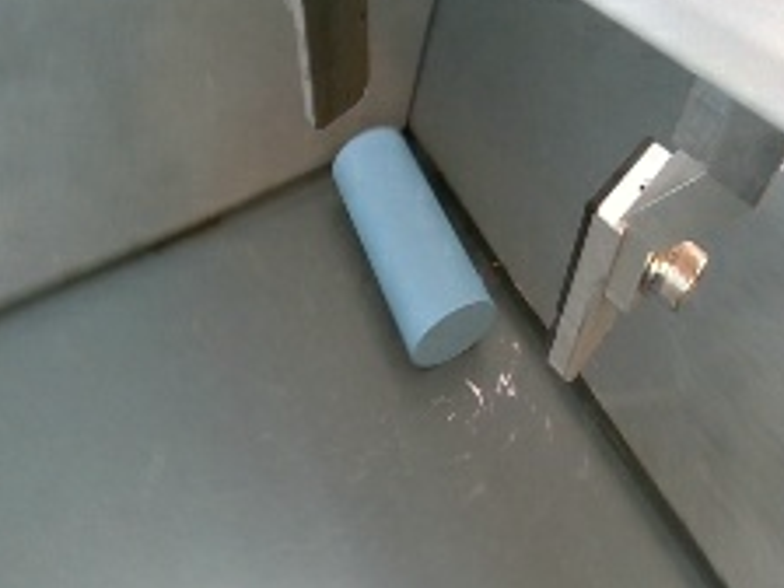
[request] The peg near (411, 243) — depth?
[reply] approx. 25.6 centimetres
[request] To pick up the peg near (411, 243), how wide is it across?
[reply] approx. 4.1 centimetres
